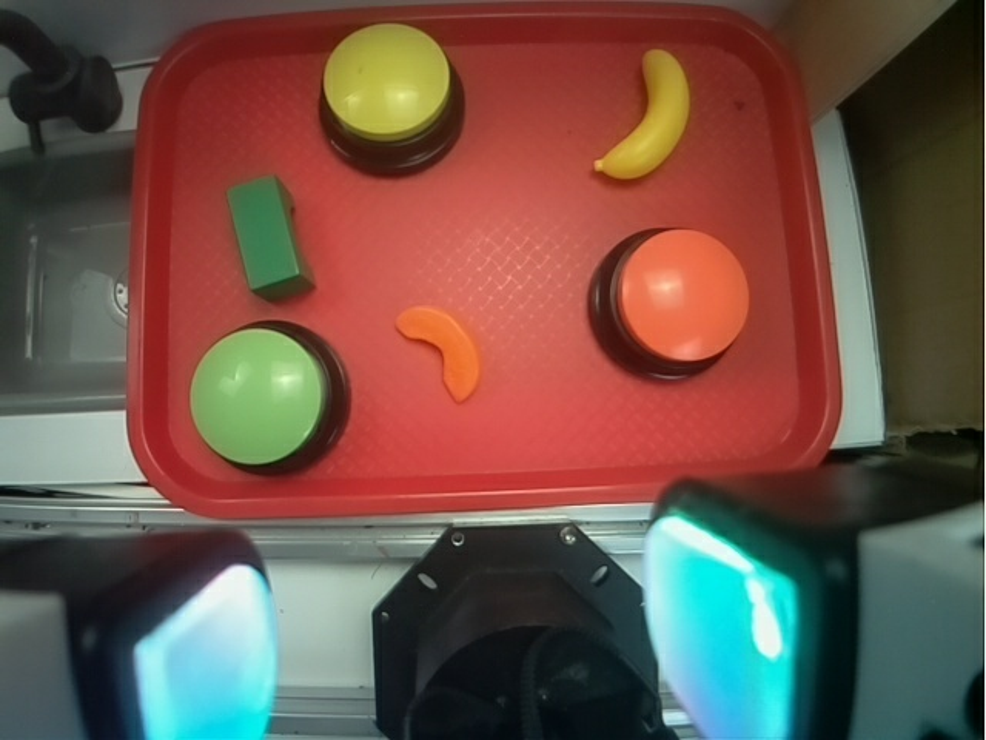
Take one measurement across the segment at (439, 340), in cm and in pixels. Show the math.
Real span ≈ 5.8 cm
Edge pixels: (413, 307), (477, 386)
Apparent span = √((477 - 413)² + (386 - 307)²) = 102 px
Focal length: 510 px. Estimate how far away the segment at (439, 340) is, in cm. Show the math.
Distance = focal length · real span / apparent span = 510 · 5.8 / 102 = 29.0 cm
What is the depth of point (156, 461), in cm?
27.8
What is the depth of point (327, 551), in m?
0.290
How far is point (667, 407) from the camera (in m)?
0.294
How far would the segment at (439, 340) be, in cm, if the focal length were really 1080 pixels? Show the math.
Distance = focal length · real span / apparent span = 1080 · 5.8 / 102 = 61.4 cm
